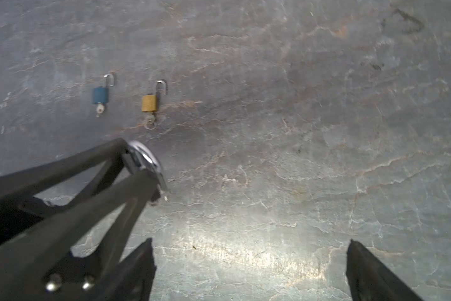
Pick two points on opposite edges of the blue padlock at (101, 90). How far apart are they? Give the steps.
Real size ≈ 6.2 cm
Opposite edges: (95, 109), (107, 74)
Size in the image = √((107 - 95)² + (109 - 74)²) = 37 px
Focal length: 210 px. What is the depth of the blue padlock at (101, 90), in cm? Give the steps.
Depth = focal length · real size / size in the image = 210 · 6.2 / 37 = 35.2 cm
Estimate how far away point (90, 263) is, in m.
0.127
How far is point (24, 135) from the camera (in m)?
0.408
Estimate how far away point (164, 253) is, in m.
0.312
